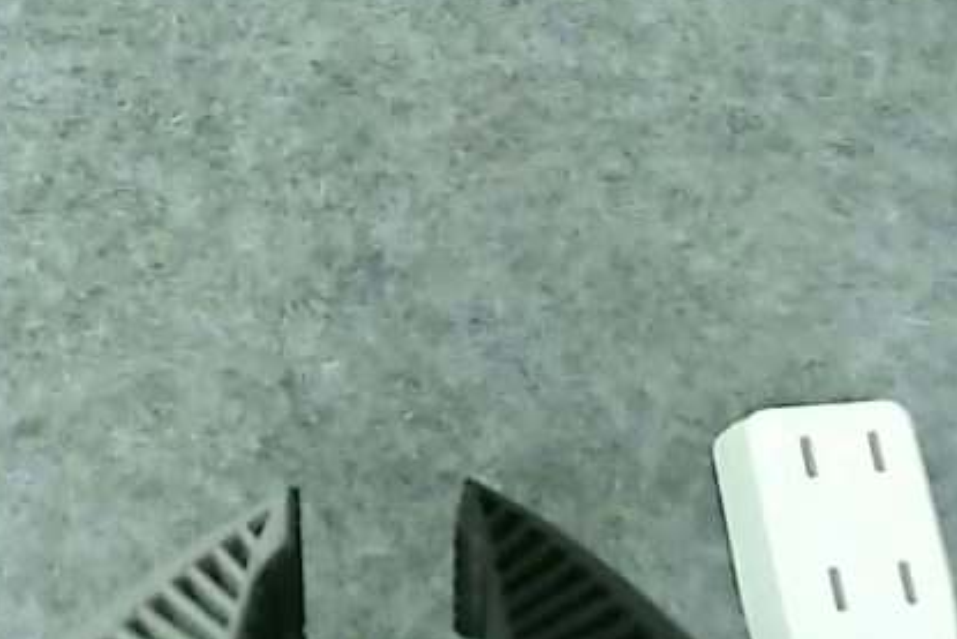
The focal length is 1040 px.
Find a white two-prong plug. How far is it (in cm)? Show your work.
Position in the image: (824, 487)
Endpoints: (741, 599), (946, 557)
Apparent size = √((946 - 741)² + (599 - 557)²) = 209 px
True size ≈ 3.3 cm
Depth = focal length · true size / apparent size = 1040 · 3.3 / 209 = 16.4 cm
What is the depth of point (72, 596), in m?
0.179
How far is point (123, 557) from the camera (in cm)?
18.2
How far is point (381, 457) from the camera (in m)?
0.193
